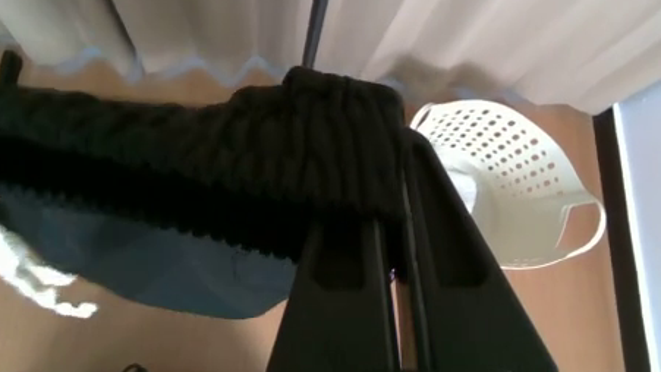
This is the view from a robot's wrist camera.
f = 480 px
Say whether the spot at pixel (84, 331) is located less than 20 in from the camera that shot this.
Answer:
No.
Determine whether the spot at pixel (185, 331) is positioned at a distance of less than 70 in from the camera.
Answer:
Yes.
How far back from the lens is the spot at pixel (591, 264)? Answer in a sentence.
Answer:
Its depth is about 54.3 in.
